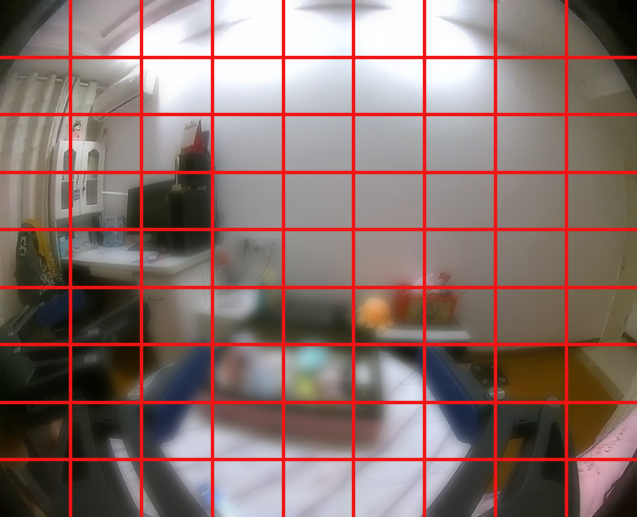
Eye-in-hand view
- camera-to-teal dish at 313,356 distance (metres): 0.416
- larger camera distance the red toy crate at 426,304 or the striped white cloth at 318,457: red toy crate
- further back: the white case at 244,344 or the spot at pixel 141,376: spot at pixel 141,376
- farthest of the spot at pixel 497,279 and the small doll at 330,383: spot at pixel 497,279
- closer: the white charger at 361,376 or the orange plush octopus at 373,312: white charger
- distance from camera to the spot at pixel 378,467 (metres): 0.226
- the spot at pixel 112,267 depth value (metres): 1.068
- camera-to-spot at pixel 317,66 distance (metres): 1.110
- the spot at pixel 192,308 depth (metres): 1.179
